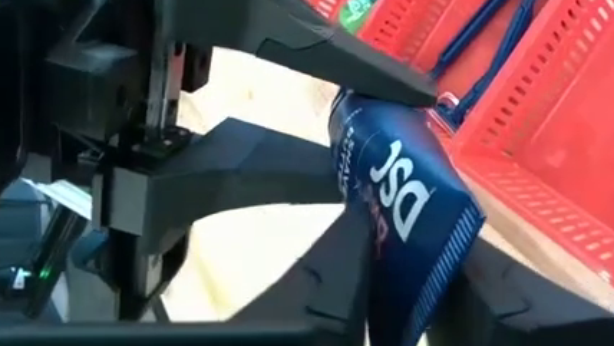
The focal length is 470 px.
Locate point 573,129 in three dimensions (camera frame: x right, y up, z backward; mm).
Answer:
(162, 26, -267)

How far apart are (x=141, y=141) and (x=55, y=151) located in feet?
0.077

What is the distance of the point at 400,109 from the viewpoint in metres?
0.124

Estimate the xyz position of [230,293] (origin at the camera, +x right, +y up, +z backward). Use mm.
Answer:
(-73, -117, -472)

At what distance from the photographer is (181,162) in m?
0.144

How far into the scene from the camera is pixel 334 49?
0.125 m

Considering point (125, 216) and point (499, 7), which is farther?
point (499, 7)

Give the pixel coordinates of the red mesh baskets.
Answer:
[587, 108]

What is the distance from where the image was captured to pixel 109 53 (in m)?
0.125

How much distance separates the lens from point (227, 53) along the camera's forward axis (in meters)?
0.549

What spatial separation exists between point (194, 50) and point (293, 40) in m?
0.042

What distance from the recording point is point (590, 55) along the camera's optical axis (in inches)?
10.35

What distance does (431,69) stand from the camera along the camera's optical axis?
0.340 meters

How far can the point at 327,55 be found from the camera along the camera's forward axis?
4.95 inches

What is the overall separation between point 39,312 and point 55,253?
0.120 m

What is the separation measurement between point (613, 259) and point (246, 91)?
387mm

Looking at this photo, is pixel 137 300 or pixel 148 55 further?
pixel 137 300

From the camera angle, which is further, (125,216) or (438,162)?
(125,216)
